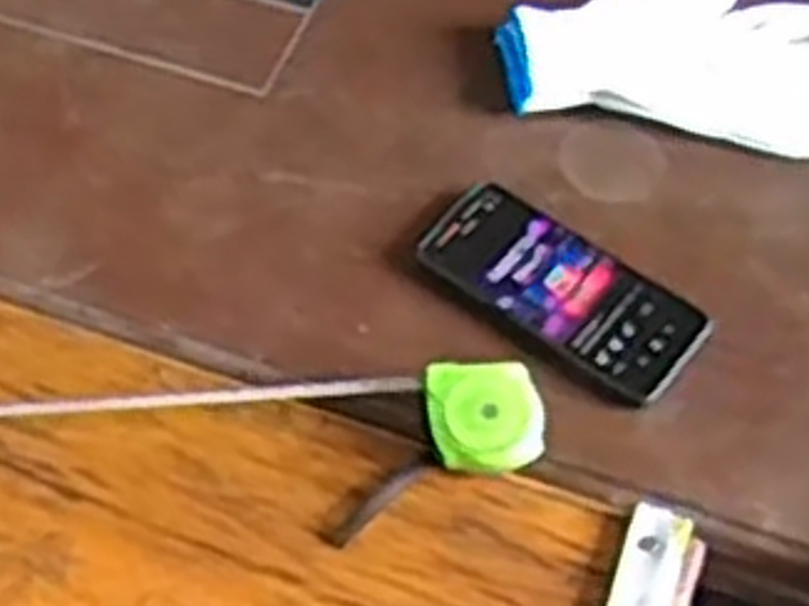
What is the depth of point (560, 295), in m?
0.898
